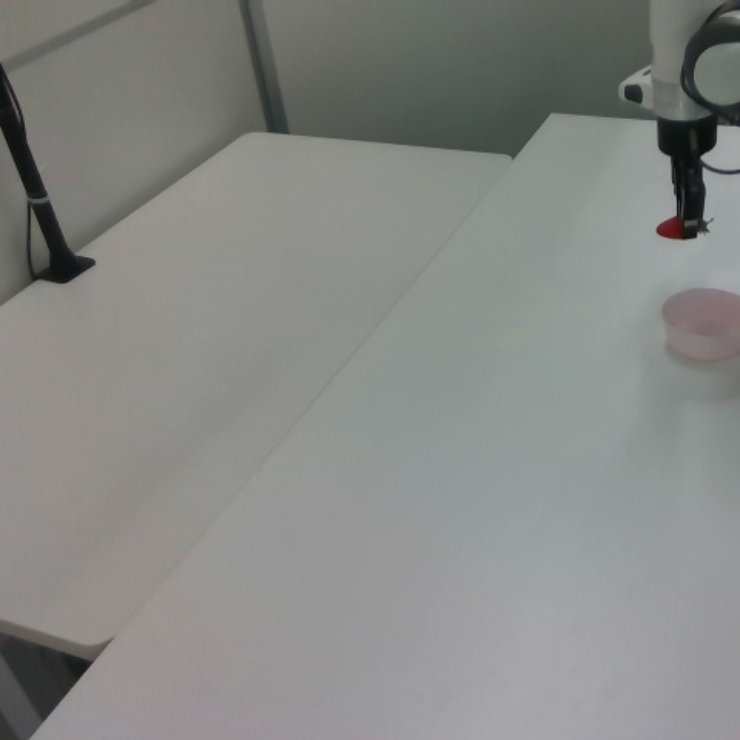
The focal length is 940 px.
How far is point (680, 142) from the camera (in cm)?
117.1
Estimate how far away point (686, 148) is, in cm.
117.4
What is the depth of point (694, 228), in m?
1.254
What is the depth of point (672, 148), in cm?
118.1
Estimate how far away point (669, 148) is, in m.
1.184
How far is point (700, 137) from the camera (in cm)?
116.6
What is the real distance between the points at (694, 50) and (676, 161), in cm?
24.2
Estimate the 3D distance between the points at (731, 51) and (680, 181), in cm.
26.6
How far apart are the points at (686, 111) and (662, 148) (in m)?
0.072
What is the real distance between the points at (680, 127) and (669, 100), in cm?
3.9
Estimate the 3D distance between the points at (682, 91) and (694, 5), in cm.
10.2
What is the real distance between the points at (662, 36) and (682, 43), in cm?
2.6
